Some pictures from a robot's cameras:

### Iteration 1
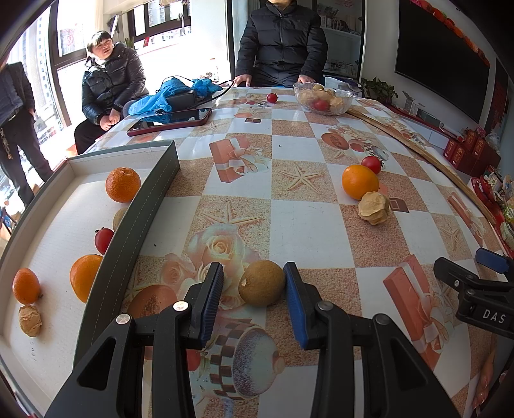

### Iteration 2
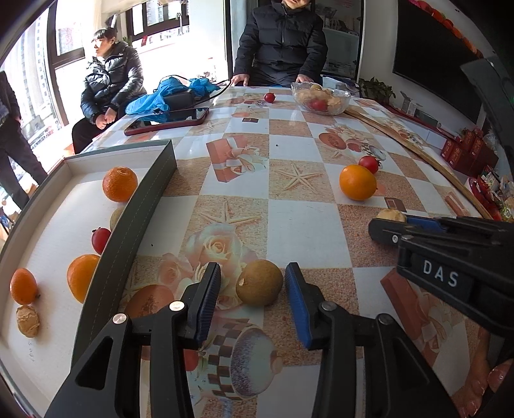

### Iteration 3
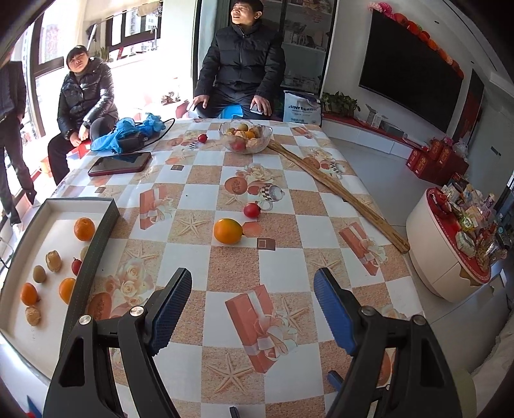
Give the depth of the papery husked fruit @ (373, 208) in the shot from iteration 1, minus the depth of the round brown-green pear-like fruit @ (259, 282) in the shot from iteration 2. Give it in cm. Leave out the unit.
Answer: 3.2
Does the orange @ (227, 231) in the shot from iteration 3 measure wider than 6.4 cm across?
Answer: No.
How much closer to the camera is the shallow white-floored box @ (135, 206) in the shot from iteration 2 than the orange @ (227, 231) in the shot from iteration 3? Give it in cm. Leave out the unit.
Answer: 11.5
